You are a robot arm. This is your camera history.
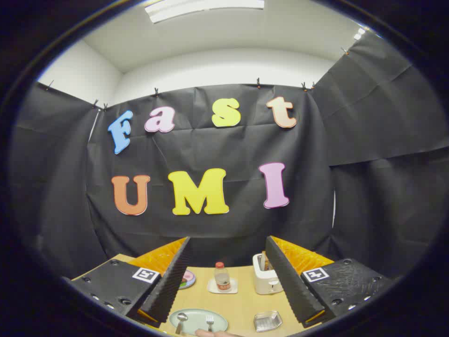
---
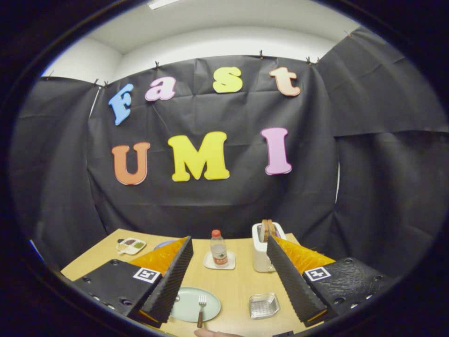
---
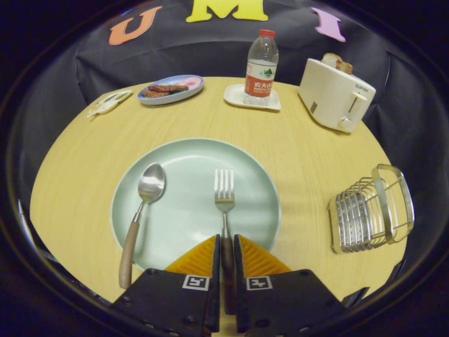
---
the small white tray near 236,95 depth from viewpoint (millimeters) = 349
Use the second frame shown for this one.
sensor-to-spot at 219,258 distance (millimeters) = 471
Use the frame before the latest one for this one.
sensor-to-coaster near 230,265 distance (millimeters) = 508
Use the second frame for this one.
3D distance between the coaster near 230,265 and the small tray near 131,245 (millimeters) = 541
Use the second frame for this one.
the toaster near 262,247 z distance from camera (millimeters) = 435
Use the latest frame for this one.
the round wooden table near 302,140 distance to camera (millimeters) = 253
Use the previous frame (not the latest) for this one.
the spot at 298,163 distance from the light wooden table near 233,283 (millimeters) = 815
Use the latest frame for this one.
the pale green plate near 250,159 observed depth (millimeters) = 185
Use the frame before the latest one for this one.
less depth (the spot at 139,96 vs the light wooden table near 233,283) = light wooden table near 233,283
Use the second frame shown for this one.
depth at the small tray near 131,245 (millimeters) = 593
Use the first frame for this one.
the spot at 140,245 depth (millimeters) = 787
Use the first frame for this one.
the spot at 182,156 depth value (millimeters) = 948
